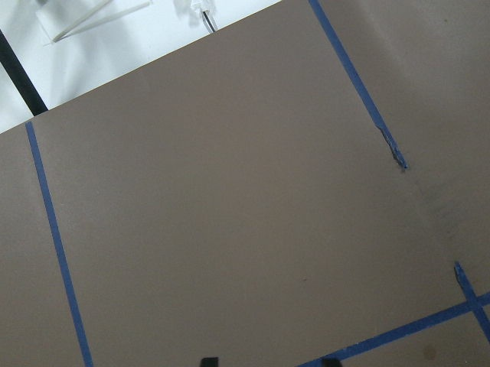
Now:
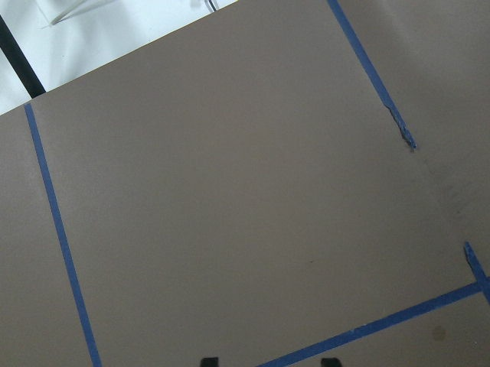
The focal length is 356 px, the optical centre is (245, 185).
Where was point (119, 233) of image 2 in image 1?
[116, 250]
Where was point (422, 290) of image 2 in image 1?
[413, 309]
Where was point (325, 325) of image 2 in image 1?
[318, 343]
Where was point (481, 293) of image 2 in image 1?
[471, 312]
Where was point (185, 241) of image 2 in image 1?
[181, 258]
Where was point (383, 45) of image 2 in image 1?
[375, 68]
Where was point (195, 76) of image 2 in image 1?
[192, 96]
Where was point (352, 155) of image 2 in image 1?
[345, 175]
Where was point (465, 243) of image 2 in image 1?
[456, 263]
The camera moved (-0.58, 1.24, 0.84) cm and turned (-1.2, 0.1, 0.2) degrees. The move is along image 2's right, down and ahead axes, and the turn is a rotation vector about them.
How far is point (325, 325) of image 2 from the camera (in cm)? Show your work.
Same point in image 1: (318, 343)
Lens distortion: small
With the camera's turn undone = (318, 343) rotated by (1.2, -0.1, -0.2) degrees = (317, 334)
Shift in y = 334 - 325 = 9 px, too small to triangulate
Depth ~ 35.5 cm
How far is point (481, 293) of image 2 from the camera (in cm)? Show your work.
Same point in image 1: (471, 312)
Lens distortion: small
With the camera's turn undone = (471, 312) rotated by (1.2, -0.1, -0.2) degrees = (469, 303)
Shift in x = 469 - 481 = -12 px
Pixels from centre = 469 - 245 = 224 px
Depth = (focal length * move right - pixels from centre * move ahead) / shift = (356 * (-0.58) - 224 * 0.84) / (-12) = (-206.48 - 188.16) / (-12) = -394.64 / (-12) = 32.9 cm
